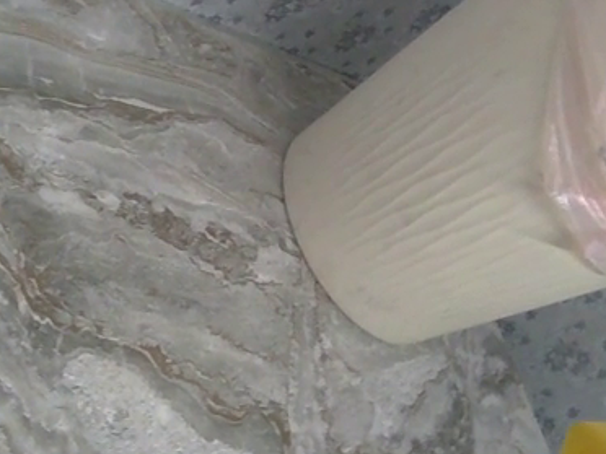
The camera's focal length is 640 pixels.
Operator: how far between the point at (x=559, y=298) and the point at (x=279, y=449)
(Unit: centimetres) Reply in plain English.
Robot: Going straight from the point at (x=559, y=298) to the point at (x=279, y=449) covers 22.7 cm.
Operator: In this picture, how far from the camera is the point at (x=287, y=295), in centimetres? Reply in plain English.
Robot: The z-distance from the camera to the point at (x=287, y=295) is 48.5 cm.
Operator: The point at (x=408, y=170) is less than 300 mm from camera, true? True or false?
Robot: false
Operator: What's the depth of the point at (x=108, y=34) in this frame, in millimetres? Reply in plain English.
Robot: The distance between the lens and the point at (x=108, y=34) is 461 mm.
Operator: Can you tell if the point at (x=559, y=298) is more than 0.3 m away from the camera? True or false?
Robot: true
